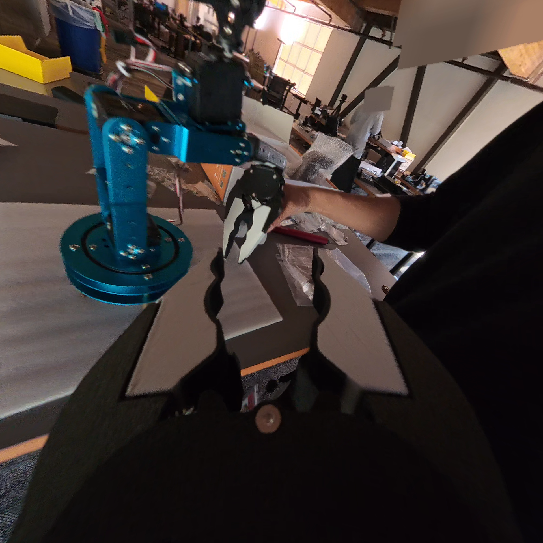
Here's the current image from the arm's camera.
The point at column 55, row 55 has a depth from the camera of 145 in.
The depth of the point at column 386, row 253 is 133 in.
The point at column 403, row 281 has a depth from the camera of 13 in.
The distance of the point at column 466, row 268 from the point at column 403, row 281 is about 4 in.
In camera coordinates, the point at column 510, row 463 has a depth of 6 in.
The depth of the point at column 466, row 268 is 9 in.
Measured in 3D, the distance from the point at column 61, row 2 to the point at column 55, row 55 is 42 in.
